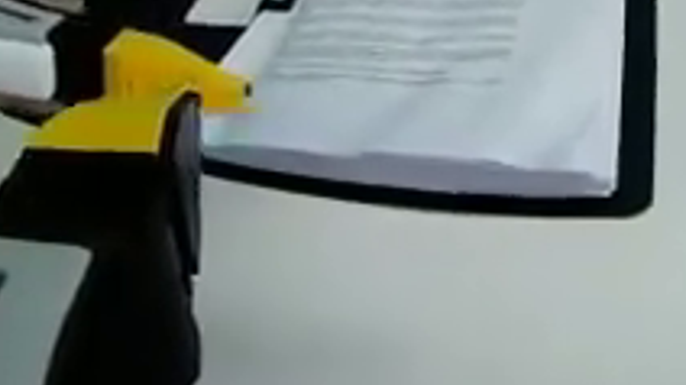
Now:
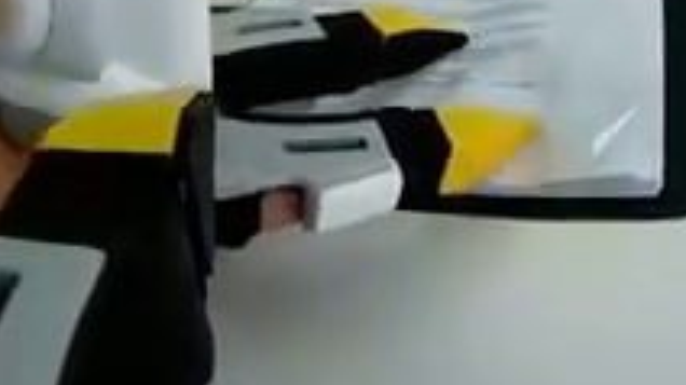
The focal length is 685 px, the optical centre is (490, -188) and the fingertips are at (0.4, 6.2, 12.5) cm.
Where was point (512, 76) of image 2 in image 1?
[485, 86]
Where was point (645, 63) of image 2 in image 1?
[605, 75]
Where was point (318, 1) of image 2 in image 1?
[312, 21]
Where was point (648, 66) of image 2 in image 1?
[608, 78]
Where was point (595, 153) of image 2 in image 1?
[558, 157]
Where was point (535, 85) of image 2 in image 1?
[505, 91]
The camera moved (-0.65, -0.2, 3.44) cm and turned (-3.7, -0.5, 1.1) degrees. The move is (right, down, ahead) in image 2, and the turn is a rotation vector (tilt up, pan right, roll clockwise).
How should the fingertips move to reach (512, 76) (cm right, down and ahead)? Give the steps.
In image 1: (485, 86)
Lens distortion: too large to triangulate
Depth ≈ 26.7 cm
Right of the camera ≈ 0.9 cm
Down from the camera ≈ 10.9 cm
From the fingertips = (right, down, depth) − fingertips = (0.9, 10.9, 26.7) − (0.4, 6.2, 12.5) = (0.5, 4.7, 14.2) cm
Between the fingers? no
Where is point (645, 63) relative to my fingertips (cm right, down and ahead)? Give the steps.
In image 1: (605, 75)
Lens distortion: too large to triangulate
Depth ≈ 25.8 cm
Right of the camera ≈ 6.3 cm
Down from the camera ≈ 10.1 cm
From the fingertips = (right, down, depth) − fingertips = (6.3, 10.1, 25.8) − (0.4, 6.2, 12.5) = (5.9, 3.9, 13.3) cm
Between the fingers? no
